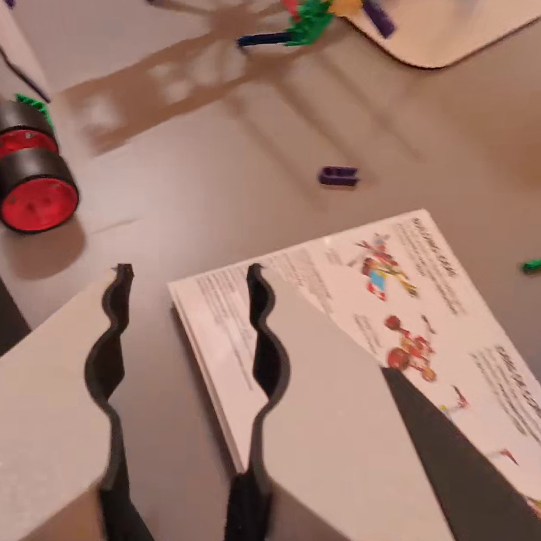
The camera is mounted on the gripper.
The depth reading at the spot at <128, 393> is 21.3cm.
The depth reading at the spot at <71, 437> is 7.1cm.
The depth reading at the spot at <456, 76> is 38.0cm.
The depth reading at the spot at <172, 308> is 24.1cm.
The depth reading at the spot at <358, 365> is 9.7cm.
